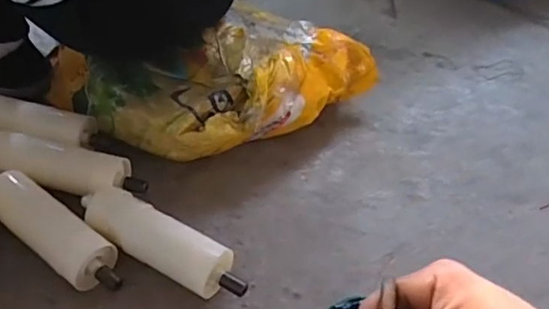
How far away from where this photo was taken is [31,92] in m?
0.856

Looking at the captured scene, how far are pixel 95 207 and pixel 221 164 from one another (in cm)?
18.7

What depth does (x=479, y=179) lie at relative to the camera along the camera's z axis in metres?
0.842

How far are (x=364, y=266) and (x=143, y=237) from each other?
267mm

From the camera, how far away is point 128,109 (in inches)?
29.32

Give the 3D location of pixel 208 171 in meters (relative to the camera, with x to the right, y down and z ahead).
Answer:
(-0.091, 0.024, 0.756)

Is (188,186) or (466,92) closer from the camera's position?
(188,186)

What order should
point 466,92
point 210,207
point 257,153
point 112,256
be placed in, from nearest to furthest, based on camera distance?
1. point 112,256
2. point 210,207
3. point 257,153
4. point 466,92

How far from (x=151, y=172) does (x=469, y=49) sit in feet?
2.074

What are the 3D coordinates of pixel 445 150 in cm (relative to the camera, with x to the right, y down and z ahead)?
(25.9, -0.6, 83.9)

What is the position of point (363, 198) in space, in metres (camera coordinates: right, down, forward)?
(0.122, 0.061, 0.755)

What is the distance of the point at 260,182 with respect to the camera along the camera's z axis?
0.746 metres

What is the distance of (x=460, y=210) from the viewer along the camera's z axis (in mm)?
723

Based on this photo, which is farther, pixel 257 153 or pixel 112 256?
pixel 257 153

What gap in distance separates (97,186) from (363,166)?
1.205 feet

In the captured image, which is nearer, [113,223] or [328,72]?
[113,223]

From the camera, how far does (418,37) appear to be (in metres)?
1.038

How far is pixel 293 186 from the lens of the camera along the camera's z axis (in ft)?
2.443

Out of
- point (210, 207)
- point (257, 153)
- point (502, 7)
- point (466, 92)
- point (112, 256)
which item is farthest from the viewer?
point (502, 7)

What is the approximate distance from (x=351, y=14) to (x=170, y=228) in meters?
0.631

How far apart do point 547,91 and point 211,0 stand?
59.1 centimetres

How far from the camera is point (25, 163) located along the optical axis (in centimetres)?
69.8

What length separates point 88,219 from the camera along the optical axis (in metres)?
0.648
